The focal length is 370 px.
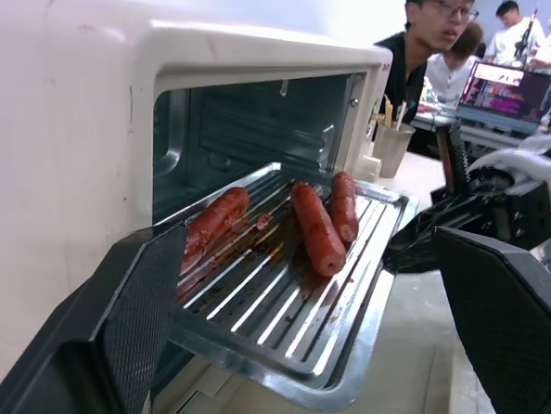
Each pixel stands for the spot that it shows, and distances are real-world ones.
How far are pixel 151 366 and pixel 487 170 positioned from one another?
0.758ft

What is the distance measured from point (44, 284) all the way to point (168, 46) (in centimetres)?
9.5

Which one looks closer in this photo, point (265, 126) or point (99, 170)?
point (99, 170)

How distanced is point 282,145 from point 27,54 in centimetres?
32.6

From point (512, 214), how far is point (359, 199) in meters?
0.177

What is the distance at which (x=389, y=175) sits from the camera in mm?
707

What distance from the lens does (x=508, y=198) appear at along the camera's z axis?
198mm

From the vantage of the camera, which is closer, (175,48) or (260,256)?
(175,48)

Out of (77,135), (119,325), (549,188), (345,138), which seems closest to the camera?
(119,325)

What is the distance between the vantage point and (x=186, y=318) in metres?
0.192

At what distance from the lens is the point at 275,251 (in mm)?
266

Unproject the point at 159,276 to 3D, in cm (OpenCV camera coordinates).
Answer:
(-2.7, 1.6, 8.4)

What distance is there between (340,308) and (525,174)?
0.457ft

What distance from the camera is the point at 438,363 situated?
0.283 metres

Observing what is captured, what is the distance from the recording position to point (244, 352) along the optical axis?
0.175 metres

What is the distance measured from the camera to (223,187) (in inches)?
13.25

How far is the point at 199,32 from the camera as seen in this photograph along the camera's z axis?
0.116 meters

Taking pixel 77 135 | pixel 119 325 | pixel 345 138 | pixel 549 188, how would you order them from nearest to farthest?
pixel 119 325 → pixel 77 135 → pixel 549 188 → pixel 345 138

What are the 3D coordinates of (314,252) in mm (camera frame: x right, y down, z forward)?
(26, 30, 238)

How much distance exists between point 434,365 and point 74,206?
0.916 ft

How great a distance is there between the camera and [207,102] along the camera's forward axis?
432 mm

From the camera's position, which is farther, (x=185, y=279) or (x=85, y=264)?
(x=185, y=279)

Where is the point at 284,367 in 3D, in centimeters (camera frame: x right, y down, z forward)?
(0.4, 7.5, 16.8)
